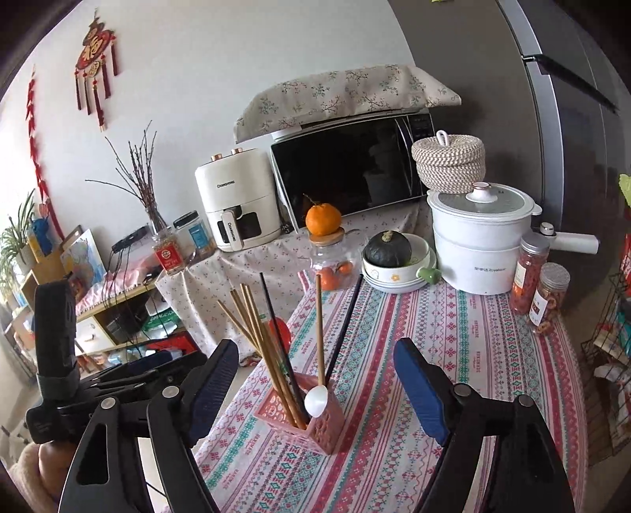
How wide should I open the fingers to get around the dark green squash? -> 3.9 inches.
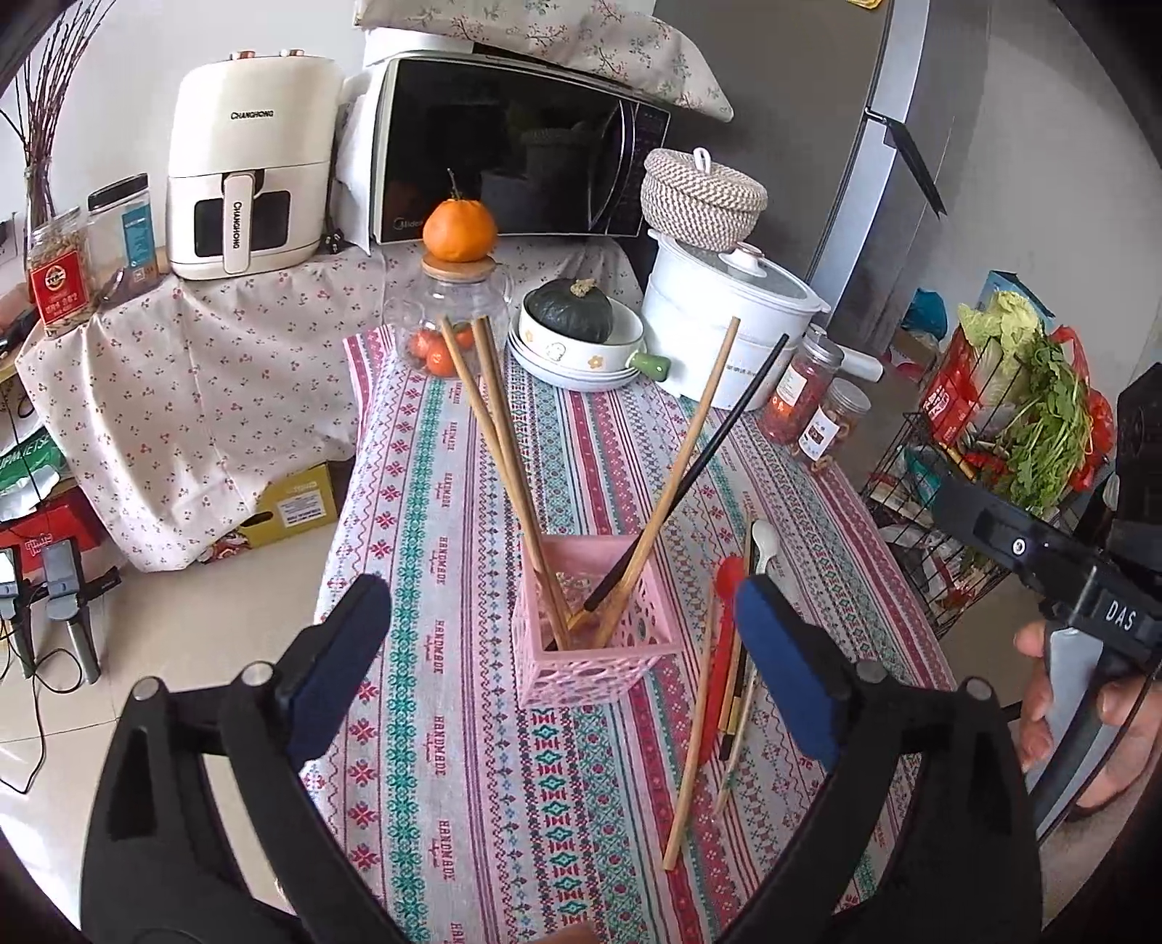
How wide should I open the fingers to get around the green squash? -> 3.9 inches.
